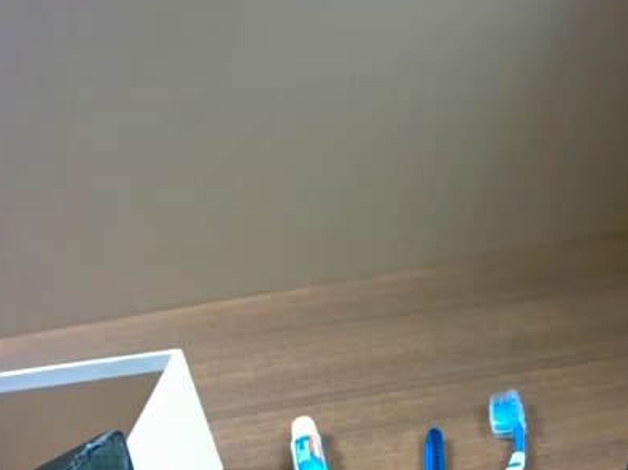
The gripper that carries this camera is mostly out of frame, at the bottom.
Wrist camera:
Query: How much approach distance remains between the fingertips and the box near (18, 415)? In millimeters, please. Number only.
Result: 183
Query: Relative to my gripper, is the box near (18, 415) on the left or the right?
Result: left
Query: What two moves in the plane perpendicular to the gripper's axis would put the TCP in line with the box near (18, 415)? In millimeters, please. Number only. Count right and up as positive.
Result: (-239, -148)
